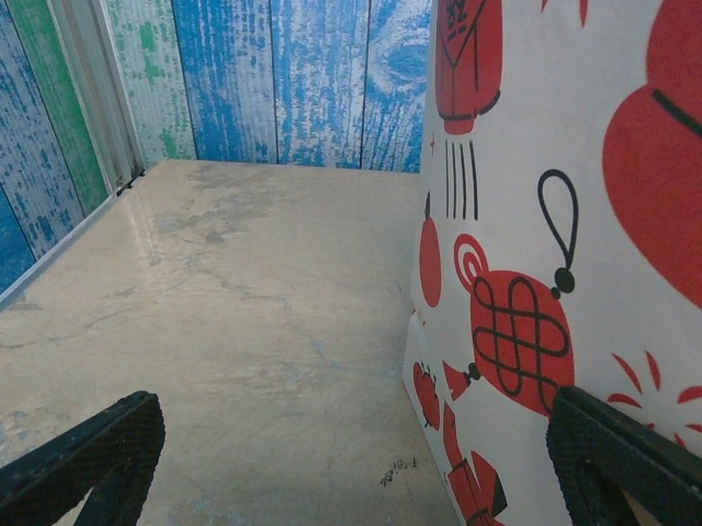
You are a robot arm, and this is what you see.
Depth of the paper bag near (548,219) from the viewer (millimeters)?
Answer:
88 millimeters
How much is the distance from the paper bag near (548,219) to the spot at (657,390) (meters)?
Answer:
0.036 meters
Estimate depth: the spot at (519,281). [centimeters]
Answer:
10.2 centimeters
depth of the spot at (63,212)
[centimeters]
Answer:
42.0 centimeters
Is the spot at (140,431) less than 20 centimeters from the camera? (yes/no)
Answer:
Yes
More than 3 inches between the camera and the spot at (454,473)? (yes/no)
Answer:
Yes
